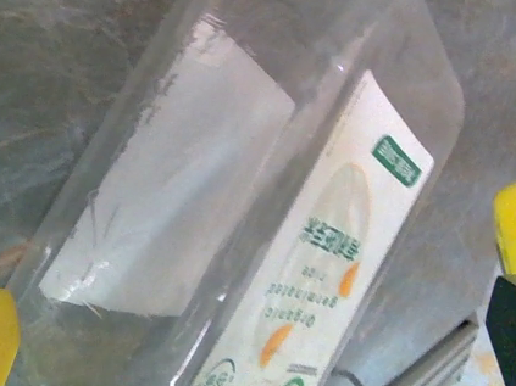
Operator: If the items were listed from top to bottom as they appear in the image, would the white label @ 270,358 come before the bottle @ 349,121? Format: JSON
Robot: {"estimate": "no"}
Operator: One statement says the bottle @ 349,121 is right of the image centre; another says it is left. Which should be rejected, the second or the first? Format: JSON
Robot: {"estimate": "the second"}
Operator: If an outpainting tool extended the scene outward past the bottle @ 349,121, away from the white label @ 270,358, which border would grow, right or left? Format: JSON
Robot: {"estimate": "right"}
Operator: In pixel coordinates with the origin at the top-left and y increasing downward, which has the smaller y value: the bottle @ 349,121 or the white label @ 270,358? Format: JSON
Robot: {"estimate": "the bottle"}
